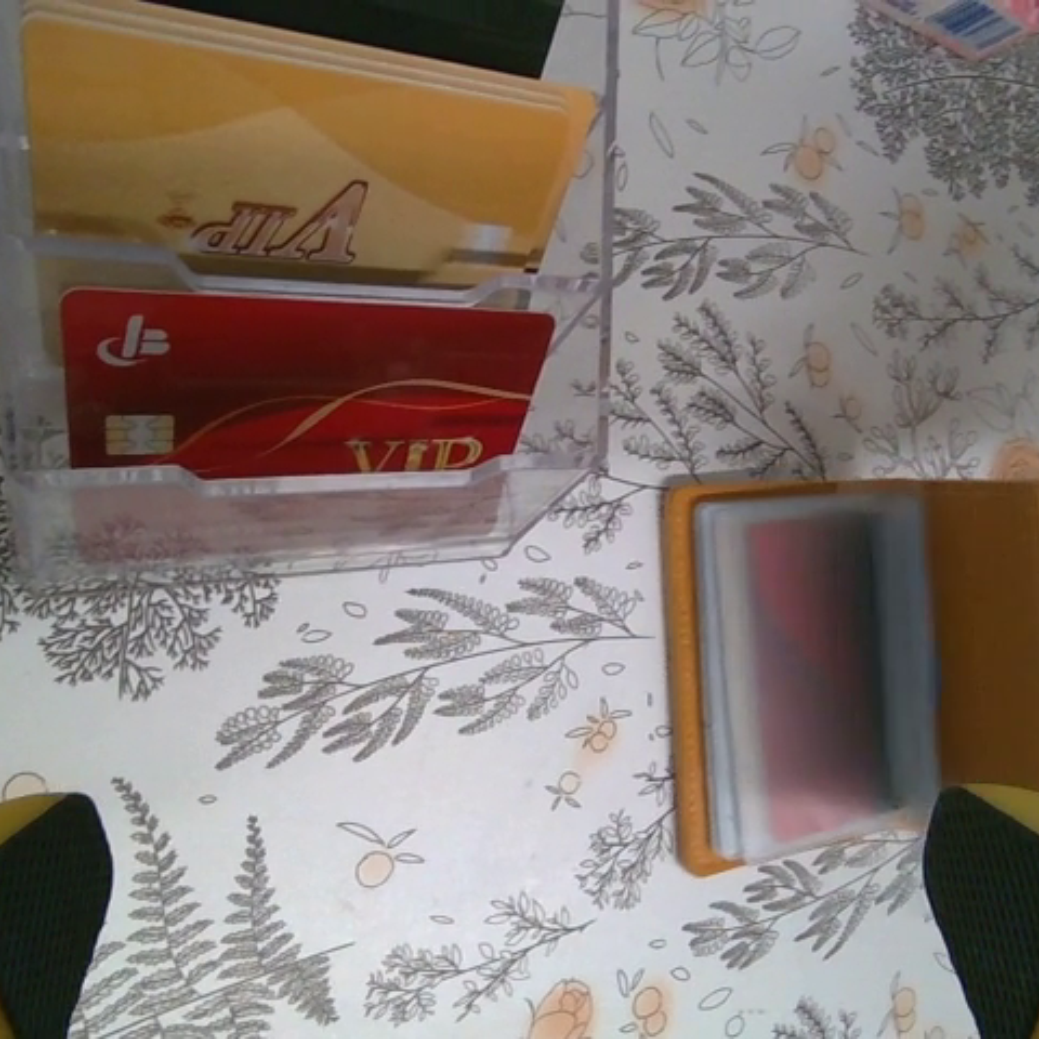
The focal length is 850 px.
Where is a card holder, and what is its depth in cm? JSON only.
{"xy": [98, 87], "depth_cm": 11.8}
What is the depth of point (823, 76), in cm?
26.1
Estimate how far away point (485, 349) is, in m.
0.16
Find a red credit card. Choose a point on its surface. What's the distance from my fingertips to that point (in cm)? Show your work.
Where the fingertips would meet: pixel (514, 829), depth ≈ 9.4 cm
Red credit card: pixel (228, 388), depth ≈ 14.3 cm
Ahead = object depth − fingertip depth = 14.3 − 9.4 = 4.9 cm
Right of the fingertips ≈ -4.8 cm
Down from the fingertips ≈ -5.7 cm
Straight-line distance = √(ahead² + right² + down²) = √(4.9² + (-4.8)² + (-5.7)²) = 8.9 cm
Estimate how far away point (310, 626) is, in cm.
18.4
